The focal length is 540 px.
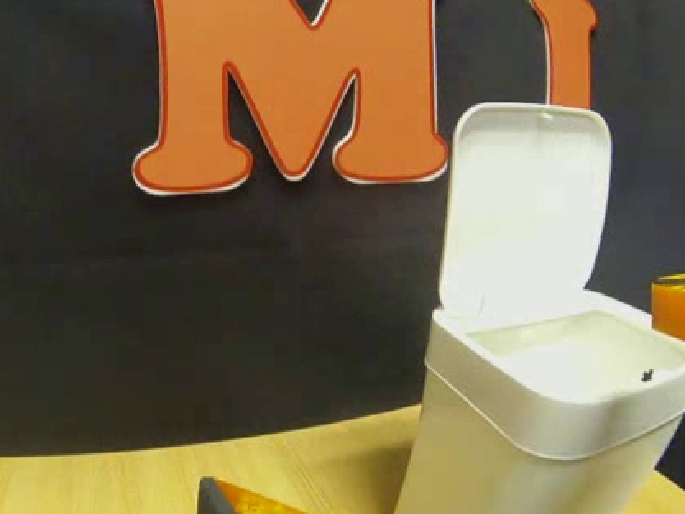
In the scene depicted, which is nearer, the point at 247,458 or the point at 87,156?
the point at 87,156

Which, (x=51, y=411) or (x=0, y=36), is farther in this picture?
(x=51, y=411)

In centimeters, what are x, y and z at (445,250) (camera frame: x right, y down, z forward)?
(8.8, -0.6, 43.4)

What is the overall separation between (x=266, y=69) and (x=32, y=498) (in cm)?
58.5

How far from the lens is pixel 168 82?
447 mm

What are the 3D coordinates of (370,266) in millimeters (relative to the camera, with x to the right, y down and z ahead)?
(33, 12, 616)

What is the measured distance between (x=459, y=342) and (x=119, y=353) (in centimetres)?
35.5

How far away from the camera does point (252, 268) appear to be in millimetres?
555

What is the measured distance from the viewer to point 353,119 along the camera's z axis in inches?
21.31

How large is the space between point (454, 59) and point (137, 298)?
18.58 inches

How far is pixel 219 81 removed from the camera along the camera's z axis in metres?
0.469

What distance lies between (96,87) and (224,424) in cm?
46.6

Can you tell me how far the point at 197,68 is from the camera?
45.5 centimetres

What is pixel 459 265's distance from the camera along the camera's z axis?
1.431 ft

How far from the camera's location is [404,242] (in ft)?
2.018

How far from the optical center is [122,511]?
0.486 meters

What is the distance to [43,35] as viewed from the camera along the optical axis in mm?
380

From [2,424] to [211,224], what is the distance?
1.185ft

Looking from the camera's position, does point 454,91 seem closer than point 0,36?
No

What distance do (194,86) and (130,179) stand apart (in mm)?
120

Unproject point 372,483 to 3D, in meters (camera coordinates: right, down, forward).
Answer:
(0.064, 0.298, 0.597)
